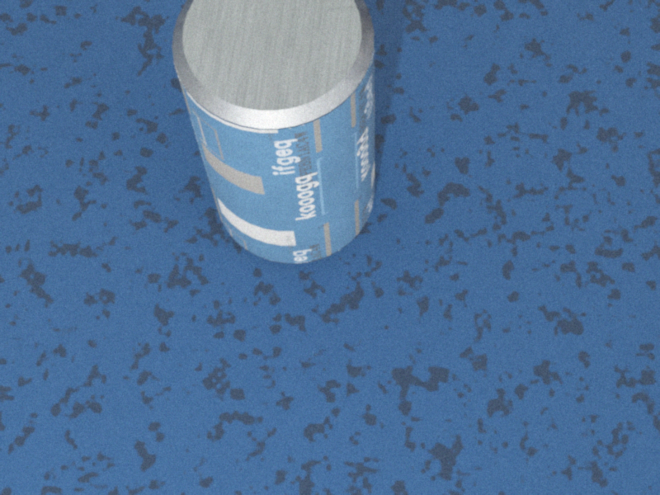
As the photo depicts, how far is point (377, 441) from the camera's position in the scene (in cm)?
45.0

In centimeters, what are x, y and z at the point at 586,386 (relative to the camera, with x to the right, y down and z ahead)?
(10.0, 5.4, 45.6)

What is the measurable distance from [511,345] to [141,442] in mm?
149

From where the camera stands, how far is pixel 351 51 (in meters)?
0.376

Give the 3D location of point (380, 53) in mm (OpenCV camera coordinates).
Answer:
(22, -85, 517)

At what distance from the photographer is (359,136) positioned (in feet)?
1.335

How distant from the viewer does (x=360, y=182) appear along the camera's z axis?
1.447 ft

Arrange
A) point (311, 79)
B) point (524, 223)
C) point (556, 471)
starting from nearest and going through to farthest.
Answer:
point (311, 79), point (556, 471), point (524, 223)

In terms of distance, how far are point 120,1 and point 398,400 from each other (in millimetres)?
223

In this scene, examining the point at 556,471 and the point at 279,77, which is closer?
the point at 279,77

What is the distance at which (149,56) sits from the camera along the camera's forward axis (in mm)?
521

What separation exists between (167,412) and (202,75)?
0.147 meters

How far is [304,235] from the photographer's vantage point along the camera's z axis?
1.477 feet

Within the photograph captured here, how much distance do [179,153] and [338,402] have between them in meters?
0.129

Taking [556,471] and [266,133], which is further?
[556,471]

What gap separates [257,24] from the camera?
0.381m

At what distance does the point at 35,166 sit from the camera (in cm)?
50.2

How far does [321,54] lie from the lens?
1.234 ft

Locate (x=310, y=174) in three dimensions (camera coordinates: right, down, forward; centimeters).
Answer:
(-0.7, -2.5, 40.5)

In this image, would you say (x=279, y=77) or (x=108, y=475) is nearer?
(x=279, y=77)

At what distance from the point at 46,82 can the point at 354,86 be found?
196 mm

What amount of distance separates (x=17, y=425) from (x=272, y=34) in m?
0.189

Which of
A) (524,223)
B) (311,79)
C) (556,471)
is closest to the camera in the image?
(311,79)
